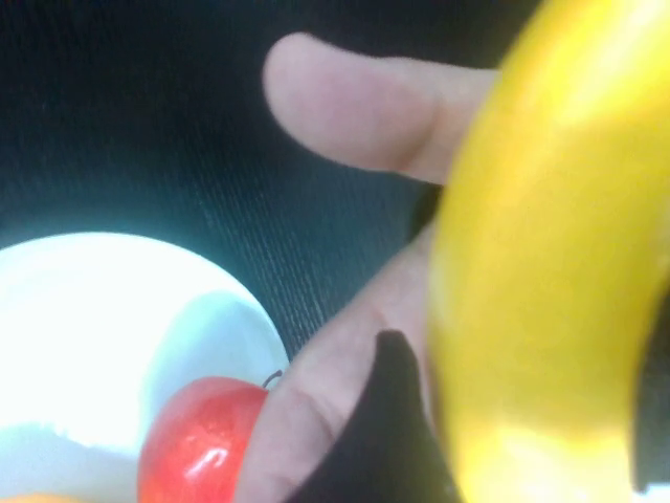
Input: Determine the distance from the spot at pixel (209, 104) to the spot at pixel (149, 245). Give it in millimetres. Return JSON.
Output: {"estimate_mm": 68}
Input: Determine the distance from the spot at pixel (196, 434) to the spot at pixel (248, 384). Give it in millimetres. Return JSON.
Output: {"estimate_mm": 37}
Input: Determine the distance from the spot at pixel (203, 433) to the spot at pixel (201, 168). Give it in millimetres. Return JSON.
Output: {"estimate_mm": 115}
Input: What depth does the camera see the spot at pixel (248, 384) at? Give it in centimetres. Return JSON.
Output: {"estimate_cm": 29.7}
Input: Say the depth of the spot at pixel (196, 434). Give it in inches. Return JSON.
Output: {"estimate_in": 10.6}
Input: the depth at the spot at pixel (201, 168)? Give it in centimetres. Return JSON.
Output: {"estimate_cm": 28.1}
